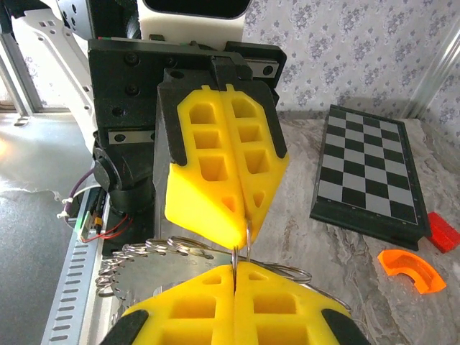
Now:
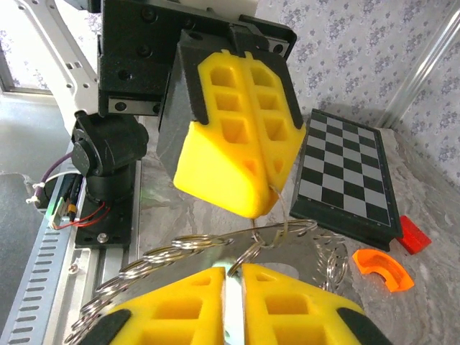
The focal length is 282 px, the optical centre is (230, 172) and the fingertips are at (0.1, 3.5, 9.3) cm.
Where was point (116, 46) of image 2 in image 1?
[106, 89]
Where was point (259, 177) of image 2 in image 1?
[238, 213]
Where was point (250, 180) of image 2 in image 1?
[229, 216]
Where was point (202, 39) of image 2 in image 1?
[183, 77]
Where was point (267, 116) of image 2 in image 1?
[247, 149]
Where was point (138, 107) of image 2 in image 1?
[136, 136]
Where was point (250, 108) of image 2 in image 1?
[230, 143]
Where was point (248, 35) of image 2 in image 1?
[230, 66]
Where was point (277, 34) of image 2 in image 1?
[265, 56]
